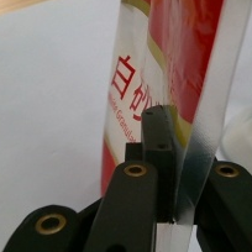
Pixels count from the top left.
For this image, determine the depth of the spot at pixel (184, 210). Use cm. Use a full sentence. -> From where the picture was taken, the spot at pixel (184, 210) is about 7.9 cm away.
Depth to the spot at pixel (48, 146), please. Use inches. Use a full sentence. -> The spot at pixel (48, 146) sits 9.5 in from the camera.
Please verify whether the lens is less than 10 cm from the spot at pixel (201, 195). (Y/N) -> Y
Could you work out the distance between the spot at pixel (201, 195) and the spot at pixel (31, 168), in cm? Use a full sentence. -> The estimated distance from the spot at pixel (31, 168) to the spot at pixel (201, 195) is 18.4 cm.
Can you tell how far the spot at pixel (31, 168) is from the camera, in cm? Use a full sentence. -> From the viewpoint of this photo, the spot at pixel (31, 168) is 22.9 cm away.
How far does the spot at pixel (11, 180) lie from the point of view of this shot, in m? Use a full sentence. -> The camera is separated from the spot at pixel (11, 180) by 0.221 m.
